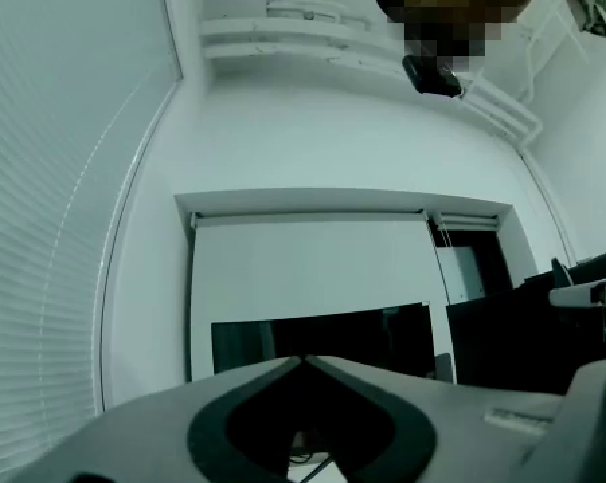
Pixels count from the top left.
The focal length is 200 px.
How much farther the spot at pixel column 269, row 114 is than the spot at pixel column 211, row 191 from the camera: 281mm.
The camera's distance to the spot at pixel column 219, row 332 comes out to 438mm.
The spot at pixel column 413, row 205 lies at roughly 1072mm from the camera.
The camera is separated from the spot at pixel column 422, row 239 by 1037mm.
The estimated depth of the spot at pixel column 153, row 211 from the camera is 624mm.
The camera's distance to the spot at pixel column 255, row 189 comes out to 848mm.
